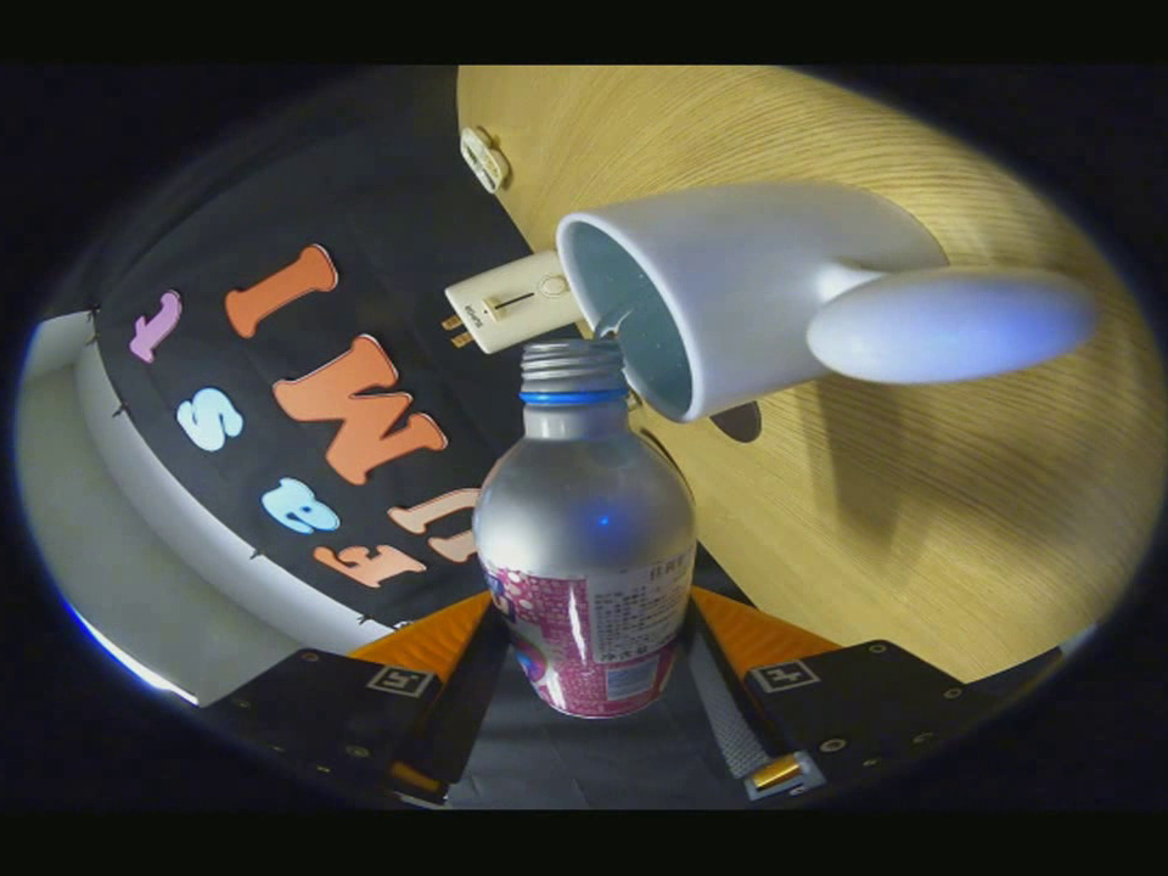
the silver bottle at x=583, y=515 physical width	61mm
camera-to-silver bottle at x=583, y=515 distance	95mm
